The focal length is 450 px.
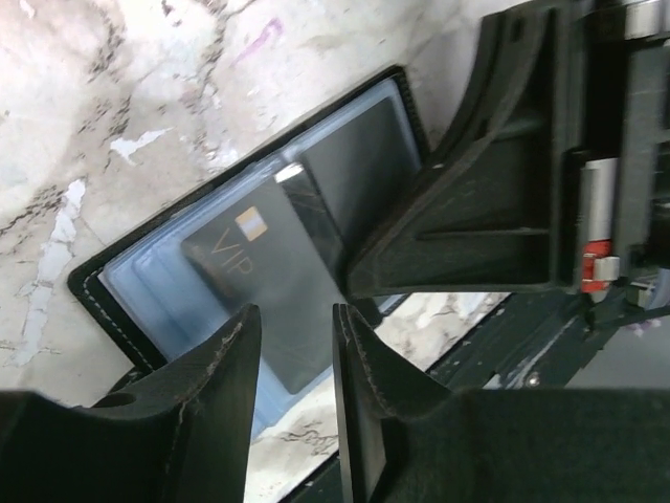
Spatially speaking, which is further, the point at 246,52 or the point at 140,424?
the point at 246,52

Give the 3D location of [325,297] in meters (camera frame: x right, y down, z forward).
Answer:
(-0.005, 0.020, 0.196)

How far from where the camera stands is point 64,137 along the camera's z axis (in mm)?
133

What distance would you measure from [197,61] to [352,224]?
0.089 metres

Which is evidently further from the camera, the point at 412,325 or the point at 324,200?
the point at 412,325

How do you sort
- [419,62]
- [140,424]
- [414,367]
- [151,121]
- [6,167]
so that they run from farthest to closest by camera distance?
[419,62], [151,121], [6,167], [414,367], [140,424]

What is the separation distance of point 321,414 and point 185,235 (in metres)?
0.117

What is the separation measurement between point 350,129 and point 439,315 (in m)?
0.124

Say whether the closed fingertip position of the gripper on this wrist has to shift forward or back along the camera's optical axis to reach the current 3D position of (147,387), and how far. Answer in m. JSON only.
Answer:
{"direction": "back", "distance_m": 0.070}

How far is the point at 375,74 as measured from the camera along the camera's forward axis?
0.198m

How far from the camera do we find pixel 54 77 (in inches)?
5.06

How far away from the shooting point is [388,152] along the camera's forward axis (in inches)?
7.96

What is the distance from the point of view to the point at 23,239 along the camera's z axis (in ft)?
0.432

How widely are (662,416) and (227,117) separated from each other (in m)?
0.155

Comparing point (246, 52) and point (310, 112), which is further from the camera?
point (310, 112)

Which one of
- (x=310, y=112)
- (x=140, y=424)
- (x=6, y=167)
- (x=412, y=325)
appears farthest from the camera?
(x=412, y=325)

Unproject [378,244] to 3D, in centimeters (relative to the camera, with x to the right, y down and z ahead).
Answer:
(1.7, -0.3, 18.0)

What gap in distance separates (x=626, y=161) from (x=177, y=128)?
0.485 ft

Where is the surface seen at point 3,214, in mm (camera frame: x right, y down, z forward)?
(-96, -11, 128)

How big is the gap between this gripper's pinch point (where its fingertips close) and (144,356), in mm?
59

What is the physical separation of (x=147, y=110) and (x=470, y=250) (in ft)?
0.421

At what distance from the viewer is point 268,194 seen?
17.3 centimetres

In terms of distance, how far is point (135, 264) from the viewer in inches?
5.87

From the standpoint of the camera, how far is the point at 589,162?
0.492 ft

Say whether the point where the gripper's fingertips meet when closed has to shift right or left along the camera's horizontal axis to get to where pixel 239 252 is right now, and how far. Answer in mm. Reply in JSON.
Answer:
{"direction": "left", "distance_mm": 24}

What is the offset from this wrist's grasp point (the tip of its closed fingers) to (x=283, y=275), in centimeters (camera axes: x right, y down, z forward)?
(-0.9, -1.1, 3.4)

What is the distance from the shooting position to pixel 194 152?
0.157m
